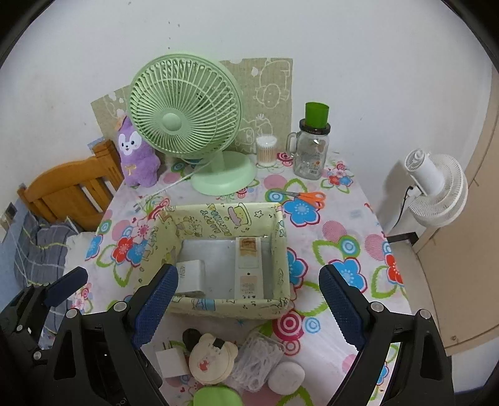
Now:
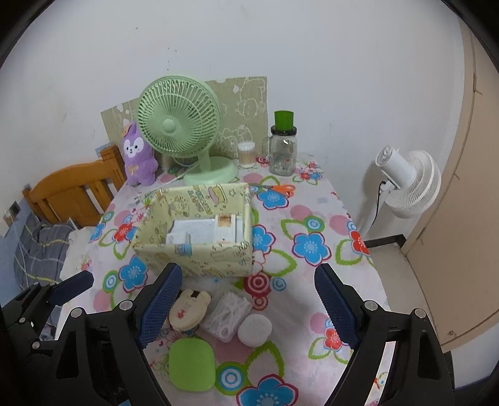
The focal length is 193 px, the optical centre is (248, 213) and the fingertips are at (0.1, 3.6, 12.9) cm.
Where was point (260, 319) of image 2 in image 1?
[293, 369]
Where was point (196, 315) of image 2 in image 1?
[223, 371]
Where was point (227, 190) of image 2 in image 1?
[252, 211]
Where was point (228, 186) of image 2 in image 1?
[254, 206]
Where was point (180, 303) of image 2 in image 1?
[201, 351]
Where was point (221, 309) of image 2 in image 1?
[249, 360]
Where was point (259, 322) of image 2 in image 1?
[292, 372]
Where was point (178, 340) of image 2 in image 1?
[202, 389]
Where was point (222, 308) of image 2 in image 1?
[251, 358]
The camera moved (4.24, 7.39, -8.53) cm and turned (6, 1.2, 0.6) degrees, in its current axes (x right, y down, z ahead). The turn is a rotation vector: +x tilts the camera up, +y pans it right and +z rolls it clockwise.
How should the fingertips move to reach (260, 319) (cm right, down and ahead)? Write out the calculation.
In image 1: (293, 369)
Lens distortion: too large to triangulate
Depth by eye ≈ 25.8 cm
Right of the camera ≈ 1.9 cm
Down from the camera ≈ 15.8 cm
From the fingertips = (right, down, depth) − fingertips = (1.9, 15.8, 25.8) − (0.1, 3.6, 12.9) = (1.8, 12.2, 12.9) cm
Between the fingers? no
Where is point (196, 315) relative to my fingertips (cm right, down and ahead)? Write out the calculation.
In image 1: (223, 371)
Lens distortion: too large to triangulate
Depth by eye ≈ 24.7 cm
Right of the camera ≈ -7.5 cm
Down from the camera ≈ 14.9 cm
From the fingertips = (right, down, depth) − fingertips = (-7.5, 14.9, 24.7) − (0.1, 3.6, 12.9) = (-7.6, 11.3, 11.8) cm
Between the fingers? no
